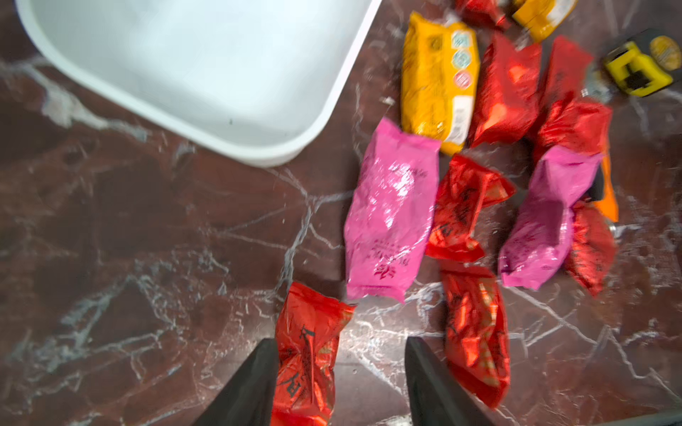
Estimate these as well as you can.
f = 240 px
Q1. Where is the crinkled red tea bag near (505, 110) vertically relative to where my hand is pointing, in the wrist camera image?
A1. up: 6.7 centimeters

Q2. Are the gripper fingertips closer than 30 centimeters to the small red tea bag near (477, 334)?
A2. yes

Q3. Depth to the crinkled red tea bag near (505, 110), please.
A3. approximately 22.2 centimeters

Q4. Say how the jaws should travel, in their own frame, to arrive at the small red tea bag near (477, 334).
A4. right: 11.0 centimeters, down: 8.1 centimeters, forward: 6.7 centimeters

